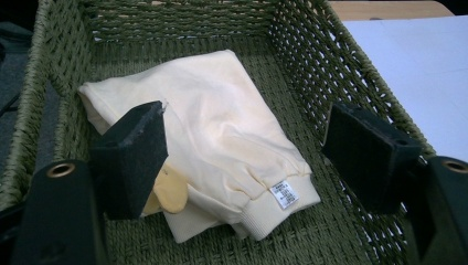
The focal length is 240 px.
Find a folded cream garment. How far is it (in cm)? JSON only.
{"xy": [221, 137], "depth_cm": 22.8}
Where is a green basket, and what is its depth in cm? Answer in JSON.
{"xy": [353, 77], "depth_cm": 22.2}
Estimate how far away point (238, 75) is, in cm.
26.9
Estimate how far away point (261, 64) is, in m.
0.346
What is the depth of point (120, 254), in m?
0.198
